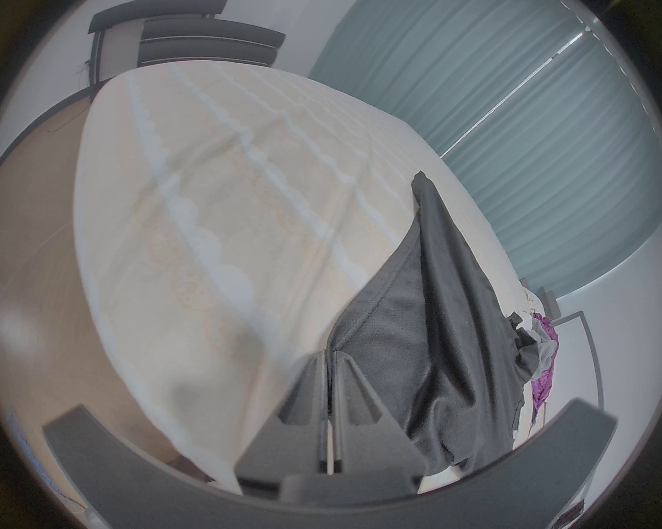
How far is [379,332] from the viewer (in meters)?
0.115

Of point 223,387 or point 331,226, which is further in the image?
point 331,226

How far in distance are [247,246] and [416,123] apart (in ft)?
5.643

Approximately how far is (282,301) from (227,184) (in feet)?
0.297

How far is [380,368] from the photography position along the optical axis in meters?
0.103

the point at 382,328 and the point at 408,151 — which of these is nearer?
the point at 382,328

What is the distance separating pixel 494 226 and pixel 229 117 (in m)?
1.781

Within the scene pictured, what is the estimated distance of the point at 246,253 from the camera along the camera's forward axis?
0.099 m

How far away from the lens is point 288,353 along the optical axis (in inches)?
3.41

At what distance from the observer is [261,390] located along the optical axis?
0.073 meters

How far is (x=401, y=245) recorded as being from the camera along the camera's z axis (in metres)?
0.178

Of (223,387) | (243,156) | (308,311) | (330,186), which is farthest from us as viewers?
(330,186)

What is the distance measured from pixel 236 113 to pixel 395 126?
28.46 inches

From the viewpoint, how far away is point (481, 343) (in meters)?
0.180

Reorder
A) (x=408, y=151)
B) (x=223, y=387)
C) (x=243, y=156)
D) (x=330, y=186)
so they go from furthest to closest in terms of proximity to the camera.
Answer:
(x=408, y=151) → (x=330, y=186) → (x=243, y=156) → (x=223, y=387)

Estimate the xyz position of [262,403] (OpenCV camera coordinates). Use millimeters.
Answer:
(-33, 68, 70)

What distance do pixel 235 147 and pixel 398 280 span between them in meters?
0.182

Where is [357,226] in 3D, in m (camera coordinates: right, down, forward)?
(0.024, -0.034, 0.157)

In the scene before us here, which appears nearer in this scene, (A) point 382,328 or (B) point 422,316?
(A) point 382,328

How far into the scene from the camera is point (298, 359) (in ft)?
0.289

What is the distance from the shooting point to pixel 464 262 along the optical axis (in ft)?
0.707

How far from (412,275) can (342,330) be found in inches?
3.86

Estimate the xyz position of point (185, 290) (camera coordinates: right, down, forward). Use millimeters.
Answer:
(-73, 13, 75)
